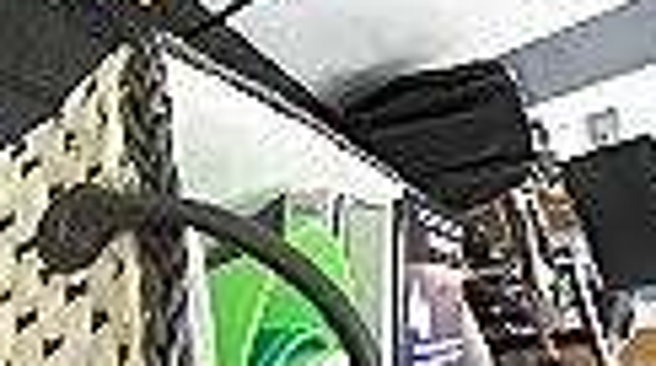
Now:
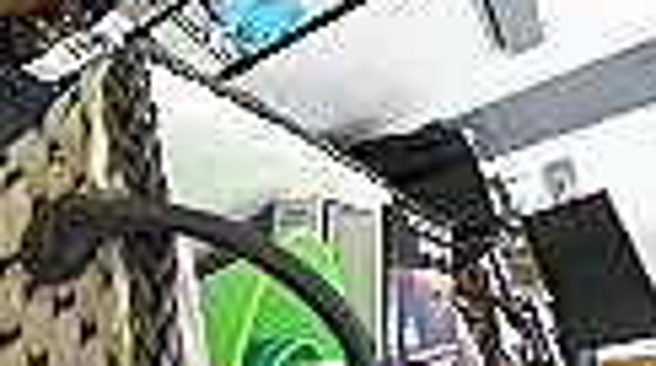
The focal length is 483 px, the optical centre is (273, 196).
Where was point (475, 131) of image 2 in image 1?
[518, 74]
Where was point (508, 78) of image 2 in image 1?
[553, 13]
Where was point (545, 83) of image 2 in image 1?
[594, 19]
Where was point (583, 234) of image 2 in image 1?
[624, 179]
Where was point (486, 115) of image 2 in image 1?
[527, 56]
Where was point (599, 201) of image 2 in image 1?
[642, 144]
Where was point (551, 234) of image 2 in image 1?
[590, 178]
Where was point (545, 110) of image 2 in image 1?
[591, 50]
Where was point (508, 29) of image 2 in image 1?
out of view
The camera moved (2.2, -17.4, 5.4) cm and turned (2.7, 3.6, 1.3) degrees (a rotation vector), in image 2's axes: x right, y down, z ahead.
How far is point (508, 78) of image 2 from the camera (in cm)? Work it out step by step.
Match in image 1: (553, 13)
Lens distortion: small
With the camera's turn undone = (553, 13) rotated by (-2.7, -3.6, -1.3) degrees = (506, 38)
Parallax in y = 38 - 78 = -40 px
Pixels from centre = 38 - 196 = -158 px
Depth = (focal length · move down - pixels from centre · move ahead) / parallax = (483 · (-17.4) - (-158) · 5.4) / (-40) = (-8404.2 - (-853.2)) / (-40) = -7551 / (-40) = 188.8 cm
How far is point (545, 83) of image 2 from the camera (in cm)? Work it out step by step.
Match in image 1: (594, 19)
Lens distortion: small
With the camera's turn undone = (594, 19) rotated by (-2.7, -3.6, -1.3) degrees = (544, 44)
Parallax in y = 44 - 83 = -39 px
Pixels from centre = 44 - 196 = -152 px
Depth = (focal length · move down - pixels from centre · move ahead) / parallax = (483 · (-17.4) - (-152) · 5.4) / (-39) = (-8404.2 - (-820.8)) / (-39) = -7583.4 / (-39) = 194.4 cm
